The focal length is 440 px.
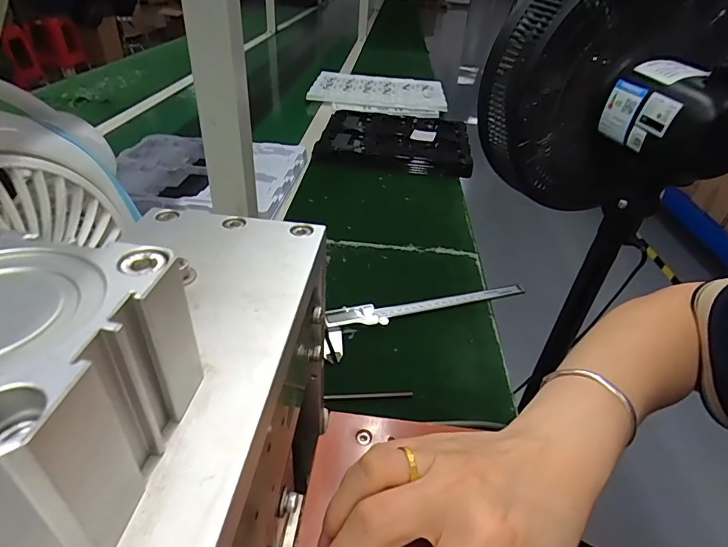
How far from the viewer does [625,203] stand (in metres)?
0.589

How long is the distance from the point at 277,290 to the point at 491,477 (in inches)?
4.96

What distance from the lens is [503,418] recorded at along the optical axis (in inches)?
16.35

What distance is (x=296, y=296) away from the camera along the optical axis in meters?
0.153

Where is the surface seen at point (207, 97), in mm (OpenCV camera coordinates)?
(-151, -169, 422)

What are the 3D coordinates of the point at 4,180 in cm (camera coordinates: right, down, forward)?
(-22.8, -5.9, 27.9)

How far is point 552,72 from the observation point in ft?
1.928

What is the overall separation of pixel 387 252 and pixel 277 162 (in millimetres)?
297

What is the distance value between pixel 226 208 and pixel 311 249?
1.137ft

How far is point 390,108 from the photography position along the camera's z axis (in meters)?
1.154

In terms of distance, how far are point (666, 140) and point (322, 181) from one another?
19.95 inches

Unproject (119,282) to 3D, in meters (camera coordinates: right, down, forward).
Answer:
(-0.050, 0.002, 0.090)

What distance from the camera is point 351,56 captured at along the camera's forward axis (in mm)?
2192

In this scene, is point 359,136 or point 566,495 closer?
point 566,495

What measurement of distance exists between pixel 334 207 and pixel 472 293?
11.05 inches

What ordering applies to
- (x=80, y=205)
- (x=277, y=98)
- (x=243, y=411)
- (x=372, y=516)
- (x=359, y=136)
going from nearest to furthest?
(x=243, y=411), (x=372, y=516), (x=80, y=205), (x=359, y=136), (x=277, y=98)

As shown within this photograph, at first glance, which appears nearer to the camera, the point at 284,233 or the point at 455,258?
the point at 284,233

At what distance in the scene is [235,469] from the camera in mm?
102

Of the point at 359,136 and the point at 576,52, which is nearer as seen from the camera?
the point at 576,52

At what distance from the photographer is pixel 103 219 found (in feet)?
1.145

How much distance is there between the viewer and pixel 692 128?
0.464 m

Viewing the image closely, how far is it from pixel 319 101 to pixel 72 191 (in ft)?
3.016

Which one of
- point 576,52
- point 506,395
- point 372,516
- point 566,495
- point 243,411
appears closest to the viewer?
point 243,411
